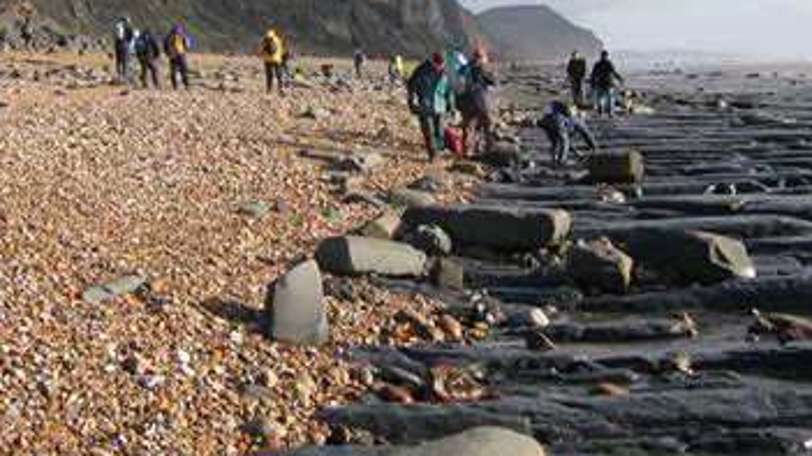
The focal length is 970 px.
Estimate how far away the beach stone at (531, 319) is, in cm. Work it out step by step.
Edges: (506, 320), (550, 320)
Real size: about 42.1 cm
Size in the image = 550 - 506 = 44 px
Depth = focal length * real size / size in the image = 970 * 42.1 / 44 = 928.1 cm
